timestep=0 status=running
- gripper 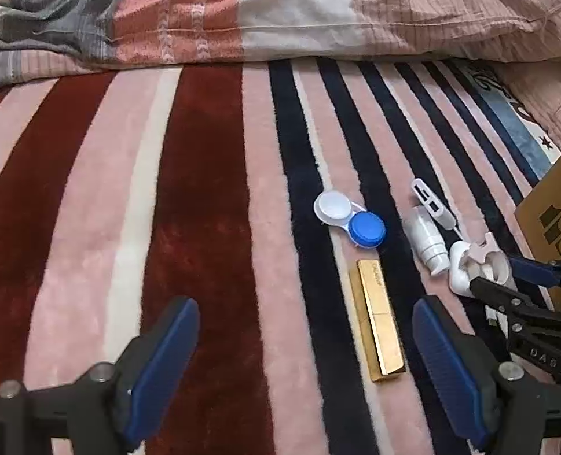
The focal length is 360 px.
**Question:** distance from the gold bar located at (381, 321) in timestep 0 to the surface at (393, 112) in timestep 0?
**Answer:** about 11 inches

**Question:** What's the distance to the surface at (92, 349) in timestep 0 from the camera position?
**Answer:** about 7 inches

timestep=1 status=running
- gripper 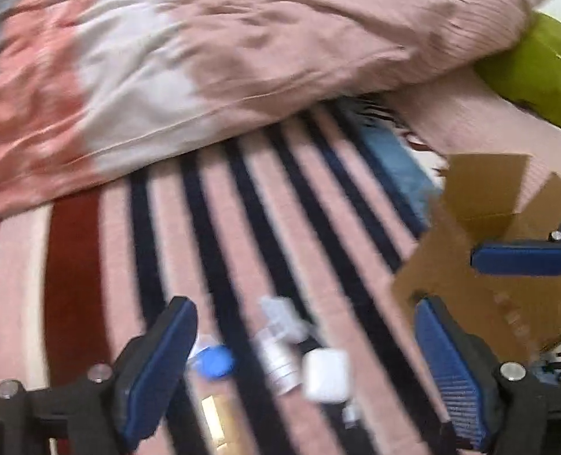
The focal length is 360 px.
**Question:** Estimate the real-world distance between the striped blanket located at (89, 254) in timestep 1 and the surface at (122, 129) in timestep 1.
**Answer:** about 6 inches

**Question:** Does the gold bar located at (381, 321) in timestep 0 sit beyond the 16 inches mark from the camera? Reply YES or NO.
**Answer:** NO

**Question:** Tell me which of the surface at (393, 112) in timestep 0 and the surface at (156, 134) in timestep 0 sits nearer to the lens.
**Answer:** the surface at (156, 134) in timestep 0

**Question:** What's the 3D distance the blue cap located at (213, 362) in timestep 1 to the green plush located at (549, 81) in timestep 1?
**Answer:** about 29 inches

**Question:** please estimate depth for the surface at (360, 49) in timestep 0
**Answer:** about 17 inches

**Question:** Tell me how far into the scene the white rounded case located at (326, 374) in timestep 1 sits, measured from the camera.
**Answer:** about 12 inches

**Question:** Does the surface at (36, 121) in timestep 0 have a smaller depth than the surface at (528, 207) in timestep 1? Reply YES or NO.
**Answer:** YES

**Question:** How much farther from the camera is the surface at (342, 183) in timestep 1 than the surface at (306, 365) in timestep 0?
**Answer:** 11 inches

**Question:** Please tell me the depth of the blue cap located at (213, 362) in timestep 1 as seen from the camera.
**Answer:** about 12 inches

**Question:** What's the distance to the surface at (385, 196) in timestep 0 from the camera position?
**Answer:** about 13 inches

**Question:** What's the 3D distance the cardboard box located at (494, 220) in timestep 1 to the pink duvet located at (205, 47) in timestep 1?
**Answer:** about 16 inches

